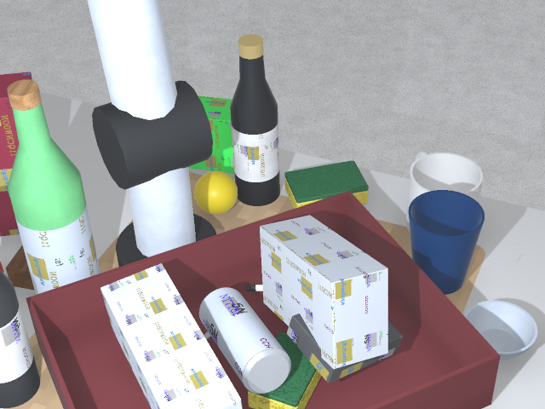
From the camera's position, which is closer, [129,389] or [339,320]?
[339,320]

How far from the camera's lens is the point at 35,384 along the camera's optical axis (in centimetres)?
97.7

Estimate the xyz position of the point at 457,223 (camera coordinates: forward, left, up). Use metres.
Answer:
(1.087, -0.219, -0.023)

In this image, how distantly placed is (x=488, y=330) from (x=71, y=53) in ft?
8.002

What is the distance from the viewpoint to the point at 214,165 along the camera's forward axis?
127.6 cm

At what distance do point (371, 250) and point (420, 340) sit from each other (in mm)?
132

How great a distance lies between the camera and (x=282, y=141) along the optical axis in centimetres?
272.9

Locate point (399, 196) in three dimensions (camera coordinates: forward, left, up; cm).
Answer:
(122.7, -17.0, 1.1)

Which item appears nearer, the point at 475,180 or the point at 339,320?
the point at 339,320

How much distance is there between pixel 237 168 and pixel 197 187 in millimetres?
57

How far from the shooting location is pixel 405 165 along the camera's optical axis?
261.9 centimetres

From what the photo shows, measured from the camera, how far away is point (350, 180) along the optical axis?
47.67 inches

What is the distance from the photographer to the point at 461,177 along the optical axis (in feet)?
3.853

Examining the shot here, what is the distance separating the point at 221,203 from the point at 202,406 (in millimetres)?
386

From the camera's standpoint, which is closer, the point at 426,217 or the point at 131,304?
the point at 131,304

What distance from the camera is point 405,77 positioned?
2994mm

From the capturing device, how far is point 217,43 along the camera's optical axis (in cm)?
320.7
